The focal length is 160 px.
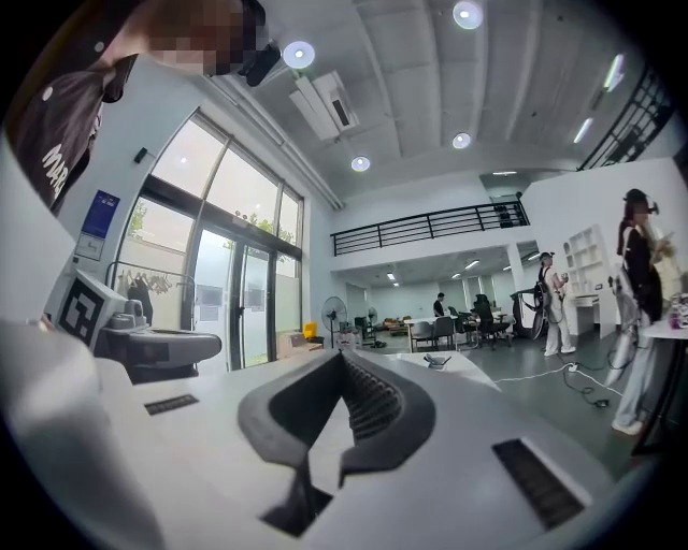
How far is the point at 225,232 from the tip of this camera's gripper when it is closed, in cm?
298.0

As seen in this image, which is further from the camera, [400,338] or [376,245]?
[400,338]

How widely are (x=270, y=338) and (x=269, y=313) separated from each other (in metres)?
0.494

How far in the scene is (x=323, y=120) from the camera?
2881mm

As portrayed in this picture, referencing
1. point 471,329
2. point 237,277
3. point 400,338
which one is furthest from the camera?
point 400,338

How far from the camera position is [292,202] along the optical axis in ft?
14.124

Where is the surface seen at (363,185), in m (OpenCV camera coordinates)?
(0.660, -3.038, 5.384)

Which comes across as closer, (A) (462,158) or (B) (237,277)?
(B) (237,277)

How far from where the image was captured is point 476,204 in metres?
3.781

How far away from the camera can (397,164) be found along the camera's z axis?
4.937 metres

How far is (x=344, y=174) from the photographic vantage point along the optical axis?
532.6 centimetres

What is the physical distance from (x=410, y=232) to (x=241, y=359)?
16.197ft

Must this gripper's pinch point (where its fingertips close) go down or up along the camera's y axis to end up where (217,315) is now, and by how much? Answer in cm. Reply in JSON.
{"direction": "down", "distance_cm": 62.2}

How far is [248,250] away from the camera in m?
2.683

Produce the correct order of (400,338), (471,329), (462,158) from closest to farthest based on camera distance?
1. (471,329)
2. (462,158)
3. (400,338)

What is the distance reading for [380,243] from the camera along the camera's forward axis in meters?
4.691

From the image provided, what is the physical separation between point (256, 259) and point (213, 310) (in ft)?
3.996

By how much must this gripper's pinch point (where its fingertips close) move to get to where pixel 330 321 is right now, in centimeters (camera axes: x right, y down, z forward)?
(-30.5, 103.5, 319.6)

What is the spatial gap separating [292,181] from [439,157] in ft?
15.727

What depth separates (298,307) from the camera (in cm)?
373.7

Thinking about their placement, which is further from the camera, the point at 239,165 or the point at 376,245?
the point at 376,245

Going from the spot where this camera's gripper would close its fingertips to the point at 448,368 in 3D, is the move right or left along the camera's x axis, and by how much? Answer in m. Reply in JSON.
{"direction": "right", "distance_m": 0.599}

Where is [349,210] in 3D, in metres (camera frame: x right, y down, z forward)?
(0.156, -2.091, 5.423)

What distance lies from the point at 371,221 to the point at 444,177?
111.26 inches

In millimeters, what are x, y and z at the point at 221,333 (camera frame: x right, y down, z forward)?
(-1864, 961, 2006)

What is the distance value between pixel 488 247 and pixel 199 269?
605.7 centimetres

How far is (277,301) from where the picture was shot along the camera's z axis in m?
3.172
